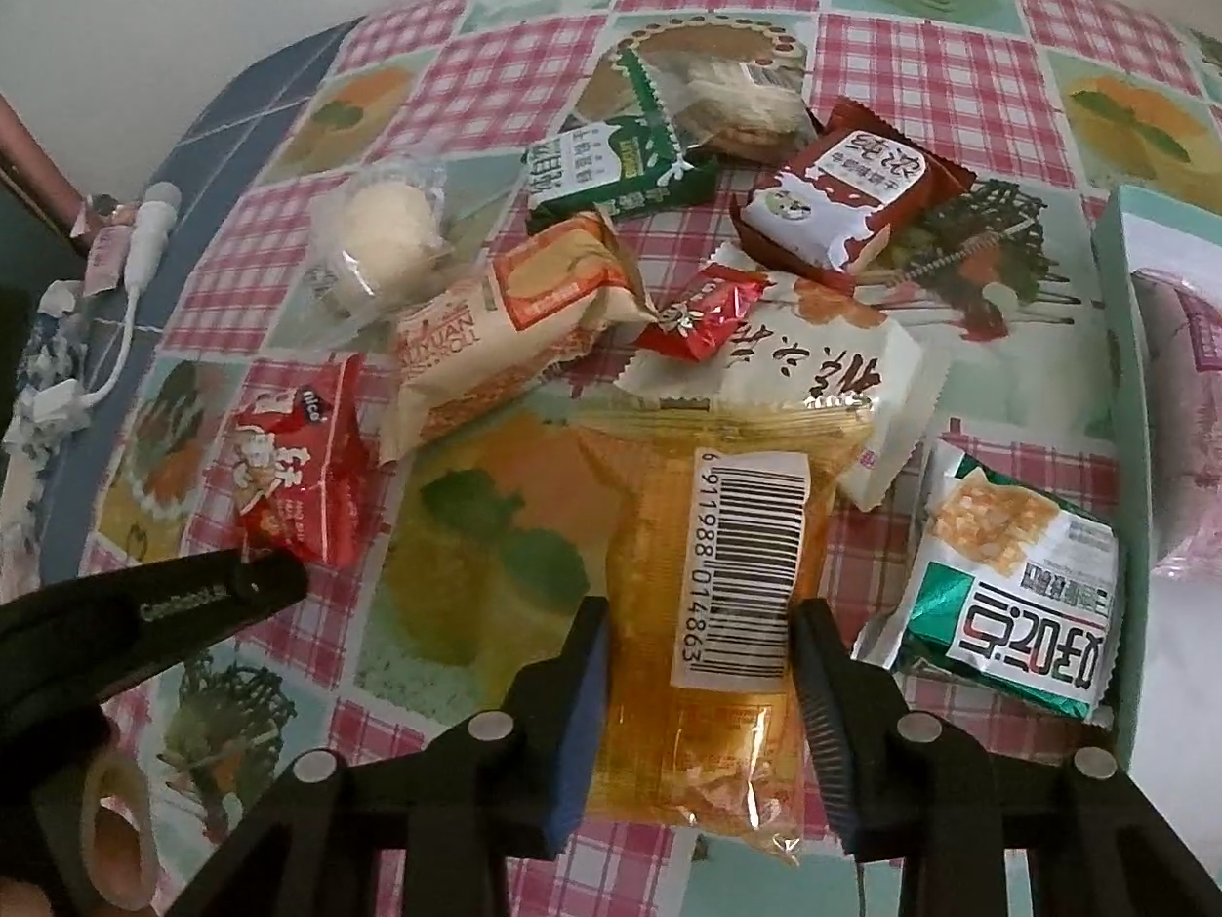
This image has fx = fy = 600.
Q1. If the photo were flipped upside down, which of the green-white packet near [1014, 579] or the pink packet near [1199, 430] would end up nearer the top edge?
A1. The green-white packet

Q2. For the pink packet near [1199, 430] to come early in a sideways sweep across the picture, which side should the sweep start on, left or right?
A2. Right

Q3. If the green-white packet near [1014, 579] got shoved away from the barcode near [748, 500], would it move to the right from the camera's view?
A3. Yes

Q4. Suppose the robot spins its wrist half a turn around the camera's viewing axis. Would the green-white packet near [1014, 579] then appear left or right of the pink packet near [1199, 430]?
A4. Right

